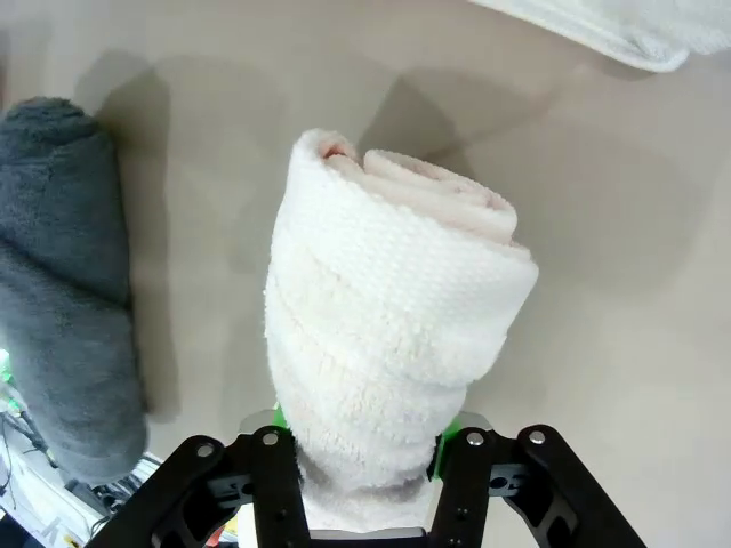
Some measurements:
Compare the depth of the spot at <171, 417> and the spot at <564, 255>. Which is farther?
Options: the spot at <171, 417> | the spot at <564, 255>
Answer: the spot at <171, 417>
Report the depth value at the spot at <173, 85>.
Options: 9 cm | 15 cm
Answer: 15 cm
From where this photo was taken, how far away is the spot at <410, 231>?
Options: 2 cm | 8 cm | 16 cm | 4 cm
Answer: 8 cm
Please determine how far apart the spot at <173, 85> and the spot at <639, 473> are.
Options: 104 cm | 194 cm | 30 cm | 56 cm
Answer: 30 cm
